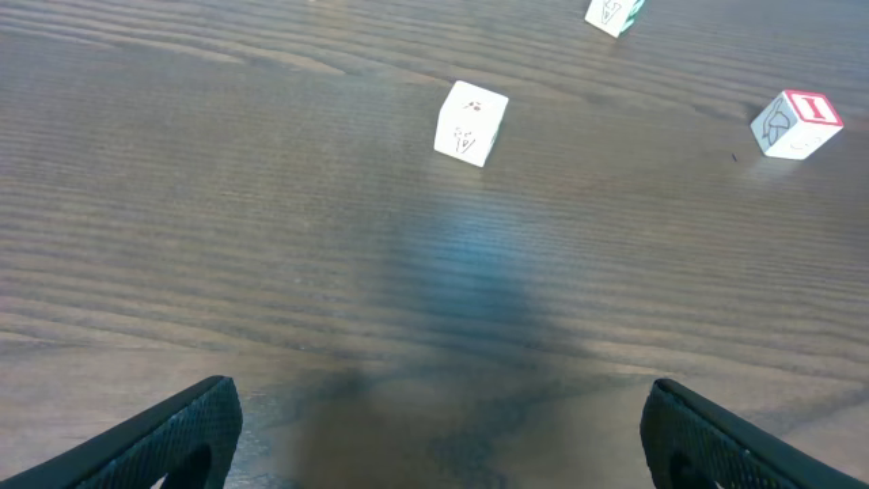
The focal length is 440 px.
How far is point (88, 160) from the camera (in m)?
0.221
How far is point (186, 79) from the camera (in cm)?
25.8
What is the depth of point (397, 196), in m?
0.234
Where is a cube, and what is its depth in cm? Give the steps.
Position in the image: (797, 122)
Opposite edges: (774, 99), (815, 149)
Apparent span = √((815 − 774)² + (149 − 99)²) = 65 px
Actual span ≈ 4.2 cm
Distance = focal length × actual span / apparent span = 440 × 4.2 / 65 = 28.4 cm
